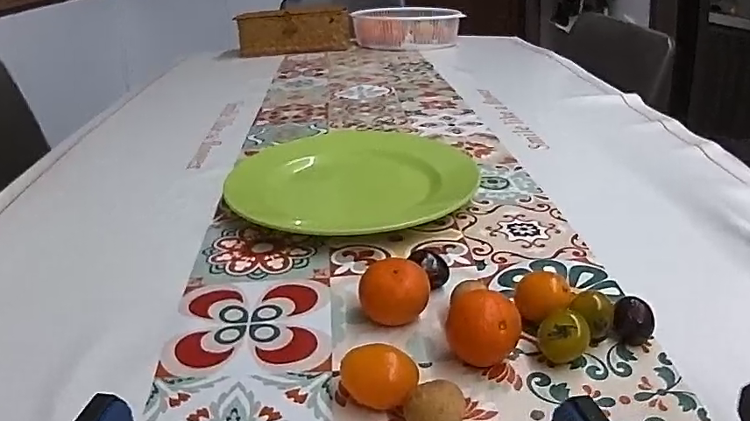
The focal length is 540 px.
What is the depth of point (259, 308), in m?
0.339
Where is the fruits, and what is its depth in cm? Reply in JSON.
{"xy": [480, 324], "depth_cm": 26.2}
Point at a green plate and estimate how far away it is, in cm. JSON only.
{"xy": [353, 182], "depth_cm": 48.7}
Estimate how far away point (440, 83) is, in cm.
83.5
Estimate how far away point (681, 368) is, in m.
0.257
